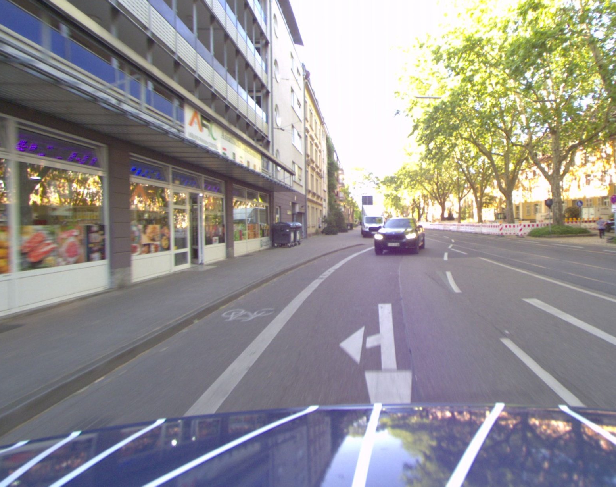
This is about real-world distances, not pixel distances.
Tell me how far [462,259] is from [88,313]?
40.6ft

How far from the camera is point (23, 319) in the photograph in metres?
6.64

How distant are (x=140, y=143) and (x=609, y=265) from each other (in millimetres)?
14206

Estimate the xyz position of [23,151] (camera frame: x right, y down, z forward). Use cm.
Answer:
(-494, -169, 759)

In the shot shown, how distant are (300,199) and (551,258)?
19.9m

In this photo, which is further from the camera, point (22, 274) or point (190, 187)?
point (190, 187)

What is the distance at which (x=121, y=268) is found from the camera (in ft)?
28.5

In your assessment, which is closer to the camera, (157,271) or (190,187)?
(157,271)

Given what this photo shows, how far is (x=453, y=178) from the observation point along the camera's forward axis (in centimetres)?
6823

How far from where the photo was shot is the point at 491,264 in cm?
1243

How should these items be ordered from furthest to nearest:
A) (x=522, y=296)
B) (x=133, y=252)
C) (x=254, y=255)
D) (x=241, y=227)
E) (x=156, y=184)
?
1. (x=254, y=255)
2. (x=241, y=227)
3. (x=156, y=184)
4. (x=133, y=252)
5. (x=522, y=296)

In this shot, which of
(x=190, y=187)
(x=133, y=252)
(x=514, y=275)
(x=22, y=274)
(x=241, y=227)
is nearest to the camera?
(x=22, y=274)

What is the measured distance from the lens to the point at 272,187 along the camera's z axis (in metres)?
17.4

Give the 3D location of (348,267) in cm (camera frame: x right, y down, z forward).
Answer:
(160, 86, 1317)

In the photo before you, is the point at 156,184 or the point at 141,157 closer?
the point at 141,157

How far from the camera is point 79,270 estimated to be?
774 cm

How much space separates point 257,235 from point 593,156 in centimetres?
4127

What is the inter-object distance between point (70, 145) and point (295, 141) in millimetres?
21797

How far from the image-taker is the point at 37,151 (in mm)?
8233

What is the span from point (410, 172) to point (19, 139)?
213 feet

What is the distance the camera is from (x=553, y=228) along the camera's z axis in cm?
2625

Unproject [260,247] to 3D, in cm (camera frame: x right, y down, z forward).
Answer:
(-212, 17, 1905)

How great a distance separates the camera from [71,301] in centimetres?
757
